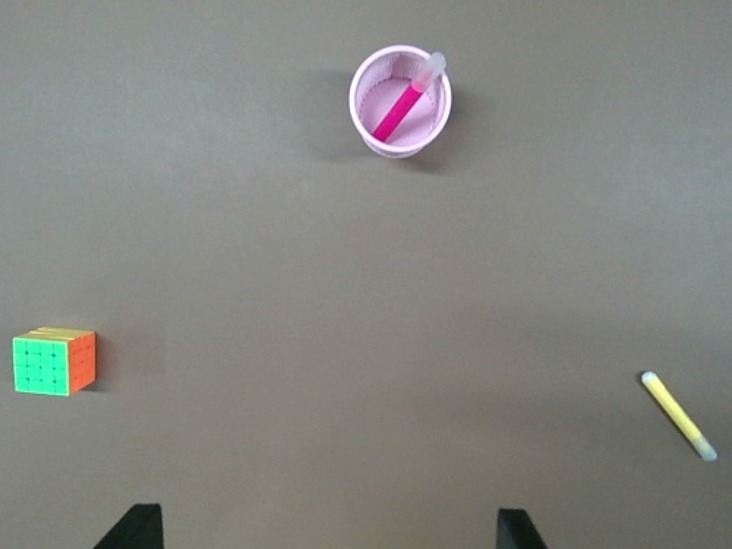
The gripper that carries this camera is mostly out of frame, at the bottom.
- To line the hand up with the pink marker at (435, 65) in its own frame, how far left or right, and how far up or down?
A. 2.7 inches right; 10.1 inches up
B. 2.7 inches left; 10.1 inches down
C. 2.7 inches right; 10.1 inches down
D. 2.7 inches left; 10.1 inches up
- A. 2.7 inches right; 10.1 inches up
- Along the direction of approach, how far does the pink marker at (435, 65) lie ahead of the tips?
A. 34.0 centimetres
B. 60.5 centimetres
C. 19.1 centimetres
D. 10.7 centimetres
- A. 34.0 centimetres
